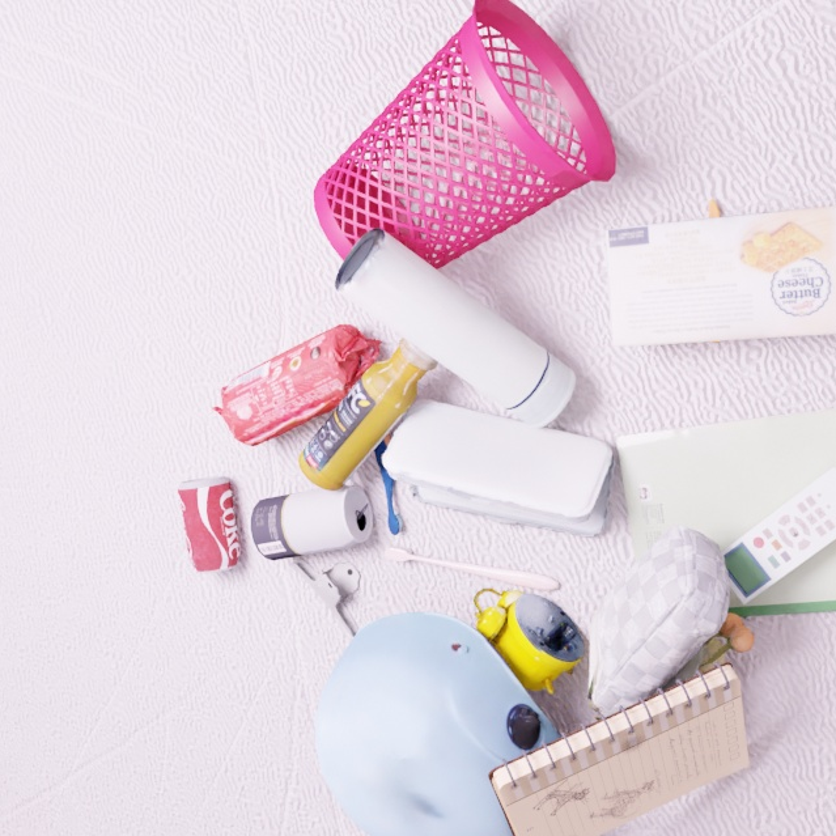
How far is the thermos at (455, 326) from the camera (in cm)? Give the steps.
Edge pixels: (348, 253), (563, 410)
True size across the view ≈ 23.4 cm
Size in the image = √((563 − 348)² + (410 − 253)²) = 266 px
Focal length ≈ 1200 px
Distance = focal length × true size ÷ size in the image = 1200 × 23.4 ÷ 266 = 105.6 cm
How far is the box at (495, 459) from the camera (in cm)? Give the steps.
Edge pixels: (386, 442), (607, 494)
True size across the view ≈ 21.7 cm
Size in the image = √((607 − 386)² + (494 − 442)²) = 227 px
Distance = focal length × true size ÷ size in the image = 1200 × 21.7 ÷ 227 = 114.7 cm
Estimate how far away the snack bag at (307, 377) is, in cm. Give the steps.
Edge pixels: (226, 422), (380, 343)
True size across the view ≈ 17.1 cm
Size in the image = √((380 − 226)² + (422 − 343)²) = 173 px
Distance = focal length × true size ÷ size in the image = 1200 × 17.1 ÷ 173 = 118.6 cm
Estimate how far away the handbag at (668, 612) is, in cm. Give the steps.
Edge pixels: (723, 557), (588, 693)
True size across the view ≈ 16.8 cm
Size in the image = √((723 − 588)² + (693 − 557)²) = 192 px
Distance = focal length × true size ÷ size in the image = 1200 × 16.8 ÷ 192 = 105.0 cm
